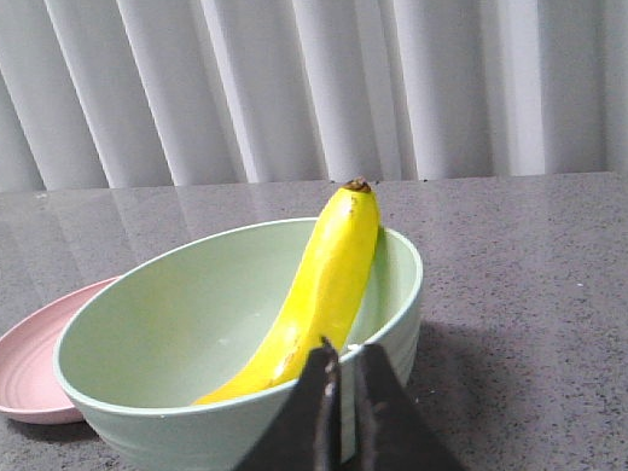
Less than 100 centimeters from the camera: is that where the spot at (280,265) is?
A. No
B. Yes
B
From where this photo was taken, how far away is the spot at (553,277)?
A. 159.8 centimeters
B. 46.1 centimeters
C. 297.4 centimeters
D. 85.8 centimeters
B
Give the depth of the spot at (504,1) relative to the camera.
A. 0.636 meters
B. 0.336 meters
A
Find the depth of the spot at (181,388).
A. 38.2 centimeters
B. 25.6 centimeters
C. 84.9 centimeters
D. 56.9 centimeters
A
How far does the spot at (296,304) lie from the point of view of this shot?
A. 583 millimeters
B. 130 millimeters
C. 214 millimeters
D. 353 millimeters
D
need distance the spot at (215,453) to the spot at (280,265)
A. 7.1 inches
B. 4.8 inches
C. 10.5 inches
A
